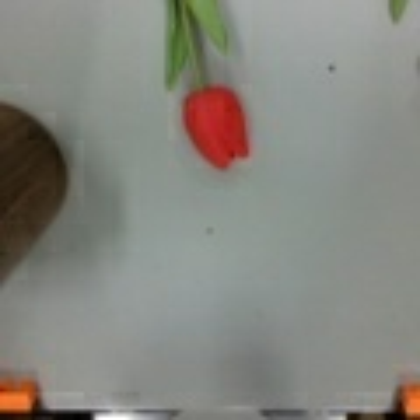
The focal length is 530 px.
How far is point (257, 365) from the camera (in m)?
0.376
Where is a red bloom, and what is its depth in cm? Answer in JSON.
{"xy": [215, 117], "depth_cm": 28.5}
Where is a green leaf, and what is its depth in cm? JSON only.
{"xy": [208, 12], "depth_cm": 26.2}
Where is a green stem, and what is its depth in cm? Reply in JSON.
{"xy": [194, 54], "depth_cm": 28.4}
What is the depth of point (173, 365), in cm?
37.9
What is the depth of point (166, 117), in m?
0.312
